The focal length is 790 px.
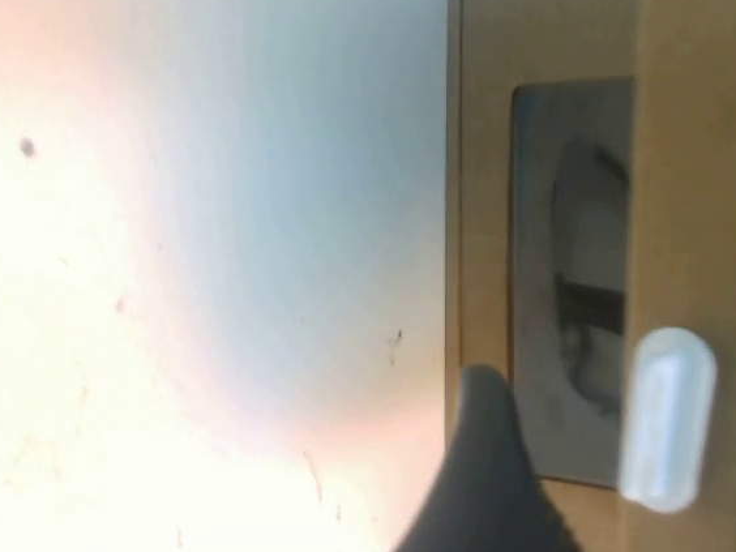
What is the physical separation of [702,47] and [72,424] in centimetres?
17.0

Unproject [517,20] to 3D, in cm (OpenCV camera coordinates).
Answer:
(6.9, -11.9, 36.7)

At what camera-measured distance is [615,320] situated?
1.170ft

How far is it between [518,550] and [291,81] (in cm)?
23.3

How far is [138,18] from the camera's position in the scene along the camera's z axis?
0.219 m

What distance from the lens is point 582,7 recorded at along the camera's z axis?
0.351 metres

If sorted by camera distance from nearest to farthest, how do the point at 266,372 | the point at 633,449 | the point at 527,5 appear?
1. the point at 633,449
2. the point at 266,372
3. the point at 527,5

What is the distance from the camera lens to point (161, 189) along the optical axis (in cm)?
22.7

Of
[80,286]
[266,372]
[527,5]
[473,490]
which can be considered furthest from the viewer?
[527,5]

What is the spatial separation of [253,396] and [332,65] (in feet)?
0.419

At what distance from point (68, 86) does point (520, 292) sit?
0.238 meters

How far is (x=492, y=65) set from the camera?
375 millimetres

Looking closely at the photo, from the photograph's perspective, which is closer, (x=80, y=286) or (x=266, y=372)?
(x=80, y=286)

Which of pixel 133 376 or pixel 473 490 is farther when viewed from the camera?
pixel 133 376

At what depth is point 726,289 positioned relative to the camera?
15.3 cm

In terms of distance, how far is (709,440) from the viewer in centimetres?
15.7

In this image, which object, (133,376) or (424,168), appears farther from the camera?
(424,168)

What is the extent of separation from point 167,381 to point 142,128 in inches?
2.88

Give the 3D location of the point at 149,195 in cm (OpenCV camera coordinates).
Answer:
(-6.2, -2.3, 22.4)

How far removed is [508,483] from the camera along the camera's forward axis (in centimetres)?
8.0

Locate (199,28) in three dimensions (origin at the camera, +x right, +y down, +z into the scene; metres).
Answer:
(-0.051, -0.075, 0.238)

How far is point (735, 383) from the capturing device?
0.153 meters

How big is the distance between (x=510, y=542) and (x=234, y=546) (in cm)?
20.6
